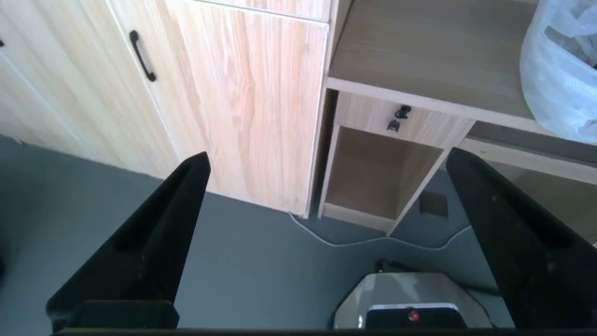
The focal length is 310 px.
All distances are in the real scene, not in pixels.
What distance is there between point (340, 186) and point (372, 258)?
1.061ft

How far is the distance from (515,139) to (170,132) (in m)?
0.972

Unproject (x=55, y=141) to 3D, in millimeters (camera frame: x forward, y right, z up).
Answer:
(1343, -1087, 139)

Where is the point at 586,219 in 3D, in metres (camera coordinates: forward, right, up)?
(0.919, 0.890, -0.146)

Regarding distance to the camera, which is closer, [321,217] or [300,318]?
[300,318]

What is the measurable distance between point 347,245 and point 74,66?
44.19 inches

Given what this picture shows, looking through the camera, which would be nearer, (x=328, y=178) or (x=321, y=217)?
(x=328, y=178)

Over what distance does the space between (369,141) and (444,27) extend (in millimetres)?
668

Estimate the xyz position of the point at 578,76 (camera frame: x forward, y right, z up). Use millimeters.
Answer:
(519, 490, 168)

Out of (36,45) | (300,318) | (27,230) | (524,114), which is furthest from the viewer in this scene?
(27,230)

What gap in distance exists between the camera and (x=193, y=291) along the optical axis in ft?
3.832

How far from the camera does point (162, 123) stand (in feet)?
3.134

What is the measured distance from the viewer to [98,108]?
993 mm

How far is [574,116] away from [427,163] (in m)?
0.382

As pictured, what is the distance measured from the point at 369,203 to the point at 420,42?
2.152ft

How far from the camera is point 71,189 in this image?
141.2 centimetres

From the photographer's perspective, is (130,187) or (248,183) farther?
(130,187)

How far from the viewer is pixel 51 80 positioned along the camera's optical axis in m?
0.937

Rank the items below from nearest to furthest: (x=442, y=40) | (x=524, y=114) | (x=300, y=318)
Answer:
1. (x=524, y=114)
2. (x=442, y=40)
3. (x=300, y=318)

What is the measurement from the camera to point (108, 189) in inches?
56.05

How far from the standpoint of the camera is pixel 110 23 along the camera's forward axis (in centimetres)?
66.9

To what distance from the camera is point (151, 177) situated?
4.779 ft

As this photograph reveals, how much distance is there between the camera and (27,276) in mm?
1186
